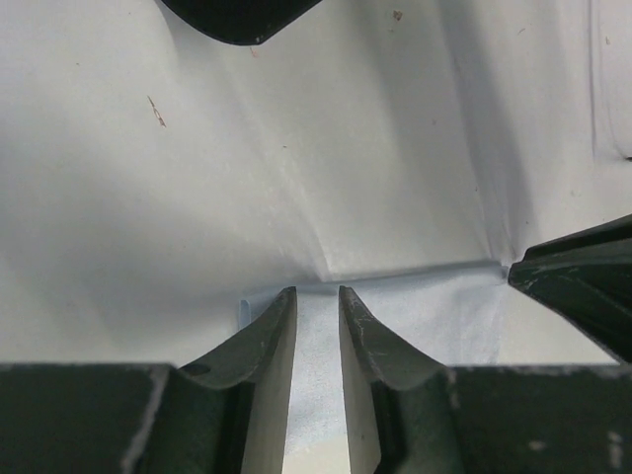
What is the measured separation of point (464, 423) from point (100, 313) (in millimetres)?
128

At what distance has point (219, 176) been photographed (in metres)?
0.138

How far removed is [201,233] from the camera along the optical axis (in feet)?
0.451

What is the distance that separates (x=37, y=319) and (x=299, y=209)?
0.310ft

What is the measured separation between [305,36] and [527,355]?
208 millimetres

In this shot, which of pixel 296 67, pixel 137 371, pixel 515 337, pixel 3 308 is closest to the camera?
pixel 137 371

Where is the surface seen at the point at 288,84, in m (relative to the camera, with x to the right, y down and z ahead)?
(-0.011, -0.058, 0.144)

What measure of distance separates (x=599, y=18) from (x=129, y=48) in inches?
9.53

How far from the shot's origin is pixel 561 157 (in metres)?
0.214

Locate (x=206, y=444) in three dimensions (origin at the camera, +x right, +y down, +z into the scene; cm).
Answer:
(-1.2, 2.1, 4.0)

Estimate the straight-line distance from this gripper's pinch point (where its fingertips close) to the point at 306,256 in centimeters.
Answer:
1.3

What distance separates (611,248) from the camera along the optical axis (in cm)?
14.9

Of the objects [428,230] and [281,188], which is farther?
[428,230]

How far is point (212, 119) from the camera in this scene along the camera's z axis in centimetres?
13.5

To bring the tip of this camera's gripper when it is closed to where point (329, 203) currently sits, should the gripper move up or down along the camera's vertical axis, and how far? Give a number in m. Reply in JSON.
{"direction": "up", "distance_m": 0.032}

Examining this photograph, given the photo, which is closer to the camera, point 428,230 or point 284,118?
point 284,118

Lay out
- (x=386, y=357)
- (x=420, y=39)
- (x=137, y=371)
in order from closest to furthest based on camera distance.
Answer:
(x=137, y=371), (x=386, y=357), (x=420, y=39)

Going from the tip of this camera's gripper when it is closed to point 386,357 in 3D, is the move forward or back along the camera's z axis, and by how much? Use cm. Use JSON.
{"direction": "back", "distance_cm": 7.0}

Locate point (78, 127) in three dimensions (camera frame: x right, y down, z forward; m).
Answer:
(-0.075, -0.035, 0.118)

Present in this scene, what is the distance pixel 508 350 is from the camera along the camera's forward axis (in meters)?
0.215

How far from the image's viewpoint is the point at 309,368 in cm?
16.2

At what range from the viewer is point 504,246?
203 mm

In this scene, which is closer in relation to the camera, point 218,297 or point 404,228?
point 218,297

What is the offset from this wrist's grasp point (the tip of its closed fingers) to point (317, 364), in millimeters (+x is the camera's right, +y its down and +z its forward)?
(1, 35, 14)

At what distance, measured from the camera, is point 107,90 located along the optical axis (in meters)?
0.120

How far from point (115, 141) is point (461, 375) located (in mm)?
126

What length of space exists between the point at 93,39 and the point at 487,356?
222 millimetres
